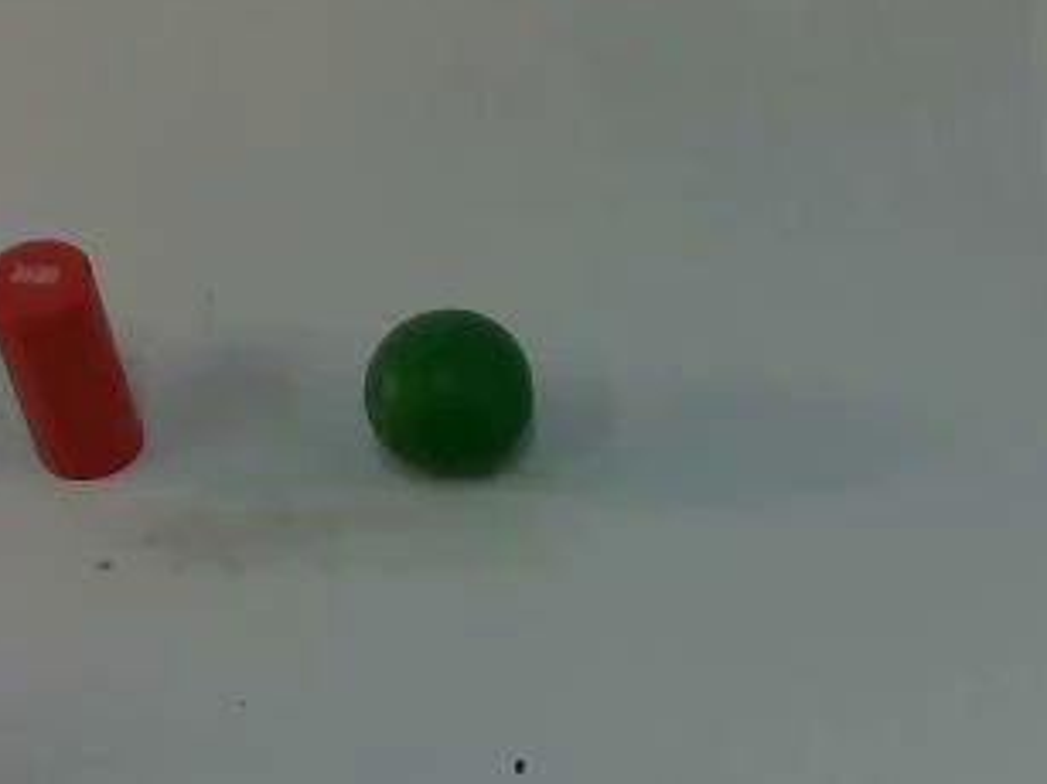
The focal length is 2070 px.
Quick one: tapping the red cylinder @ (59, 363) to move it farther from the green ball. right or left side, as seen in the image?
1. right
2. left
1
Reading this image like a line of Arabic text, which would you reach first, the green ball or the red cylinder @ (59, 363)?
1. the green ball
2. the red cylinder
1
